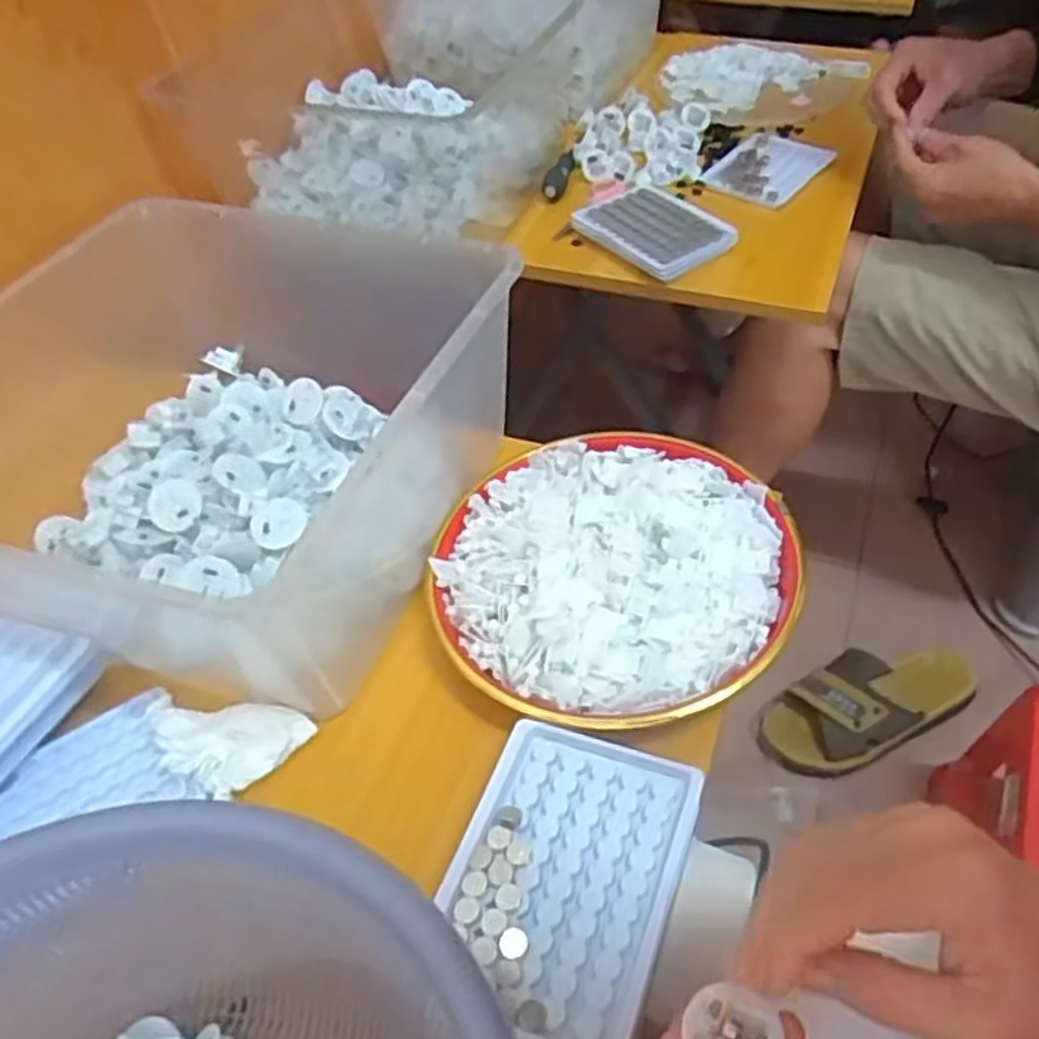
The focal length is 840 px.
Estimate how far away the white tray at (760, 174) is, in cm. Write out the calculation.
Opposite edges: (701, 180), (835, 152)
Physical size ~ 14.2 cm
Size in the image = sqrt((835 - 701)**2 + (180 - 152)**2) = 137 px
Distance from the camera = focal length * physical size / size in the image = 840 * 14.2 / 137 = 87.1 cm
